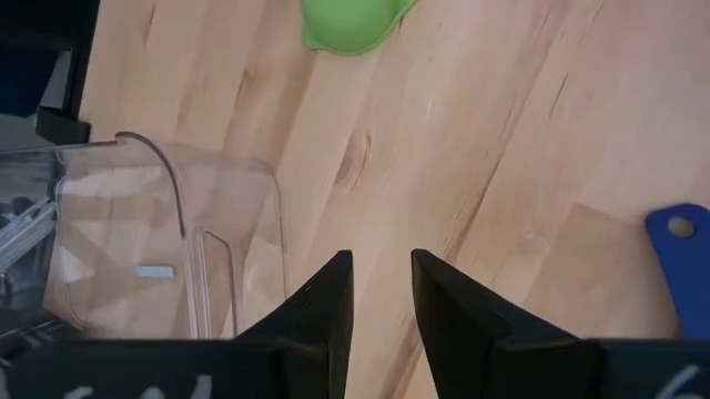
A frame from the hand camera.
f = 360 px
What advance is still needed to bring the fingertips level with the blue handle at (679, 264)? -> Approx. 2.5 inches
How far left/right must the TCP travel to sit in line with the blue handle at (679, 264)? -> Right by 6.2 inches
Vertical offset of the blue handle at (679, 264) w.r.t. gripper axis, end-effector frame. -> Down by 1.5 inches
